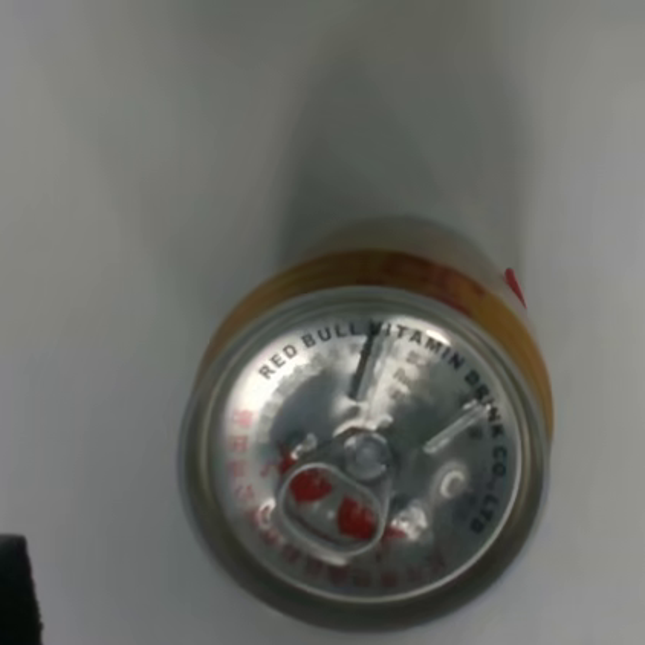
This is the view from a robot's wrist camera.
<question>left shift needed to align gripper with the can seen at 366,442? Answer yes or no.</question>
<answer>yes</answer>
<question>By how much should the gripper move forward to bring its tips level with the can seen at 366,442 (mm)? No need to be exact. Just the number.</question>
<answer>31</answer>
